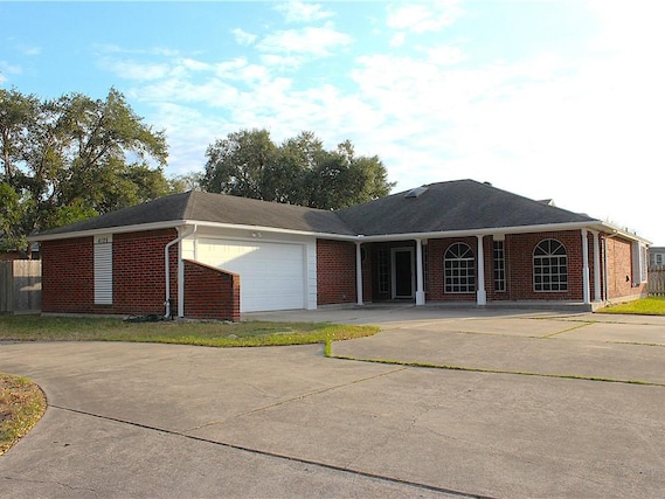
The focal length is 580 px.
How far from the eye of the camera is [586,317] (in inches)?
592

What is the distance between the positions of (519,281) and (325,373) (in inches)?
517

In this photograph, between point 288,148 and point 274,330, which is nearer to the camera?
point 274,330

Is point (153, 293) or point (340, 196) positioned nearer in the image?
point (153, 293)

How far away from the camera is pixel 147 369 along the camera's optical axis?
8221 mm

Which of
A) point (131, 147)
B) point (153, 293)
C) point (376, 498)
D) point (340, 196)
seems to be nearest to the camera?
point (376, 498)

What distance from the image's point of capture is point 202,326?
1354cm

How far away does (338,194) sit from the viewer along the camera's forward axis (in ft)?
130

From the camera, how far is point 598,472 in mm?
3927

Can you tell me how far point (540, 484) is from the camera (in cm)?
375

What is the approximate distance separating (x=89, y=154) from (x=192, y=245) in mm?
18056

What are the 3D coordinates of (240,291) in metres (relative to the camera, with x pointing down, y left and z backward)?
(1.13, 2.47, -15.66)

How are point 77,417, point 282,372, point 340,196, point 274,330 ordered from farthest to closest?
1. point 340,196
2. point 274,330
3. point 282,372
4. point 77,417

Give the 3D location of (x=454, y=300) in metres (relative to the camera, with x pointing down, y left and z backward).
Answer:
(1.79, -4.24, -20.23)

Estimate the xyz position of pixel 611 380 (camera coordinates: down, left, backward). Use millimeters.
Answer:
(1547, -3303, -6822)

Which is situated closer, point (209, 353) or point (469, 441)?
point (469, 441)

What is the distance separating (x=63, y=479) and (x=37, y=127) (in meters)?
29.4

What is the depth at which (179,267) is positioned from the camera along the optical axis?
15527 mm

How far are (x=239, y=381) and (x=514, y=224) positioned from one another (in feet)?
42.8

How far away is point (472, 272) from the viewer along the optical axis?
2014 cm

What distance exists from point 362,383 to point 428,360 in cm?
181

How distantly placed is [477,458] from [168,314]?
41.0ft

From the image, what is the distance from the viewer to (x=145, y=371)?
26.7 feet
